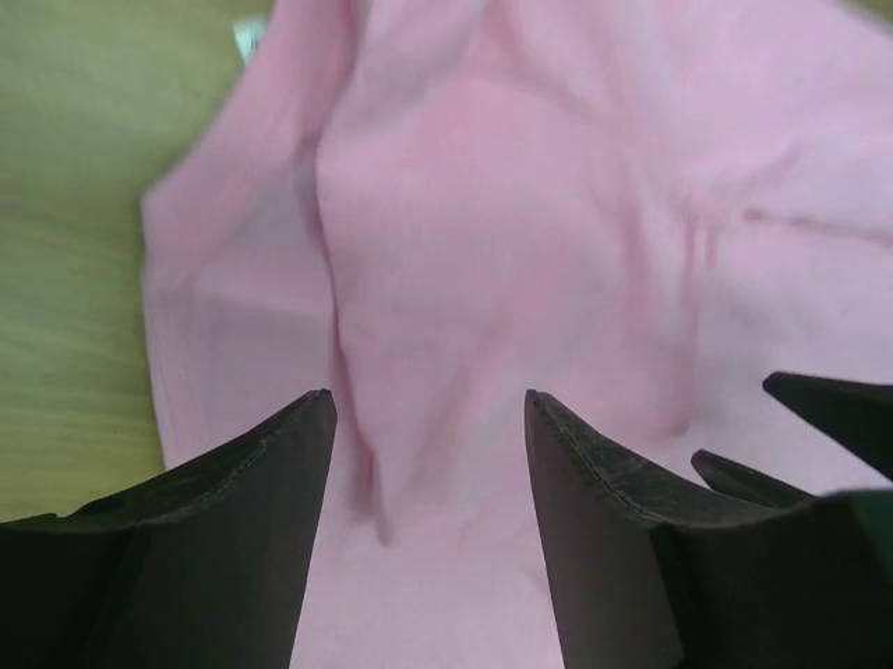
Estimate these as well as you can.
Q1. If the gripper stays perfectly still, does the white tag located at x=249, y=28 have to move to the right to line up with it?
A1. Yes

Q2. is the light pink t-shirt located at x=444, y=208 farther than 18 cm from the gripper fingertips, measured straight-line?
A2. No

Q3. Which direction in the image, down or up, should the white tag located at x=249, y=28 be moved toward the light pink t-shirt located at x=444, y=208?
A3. Down

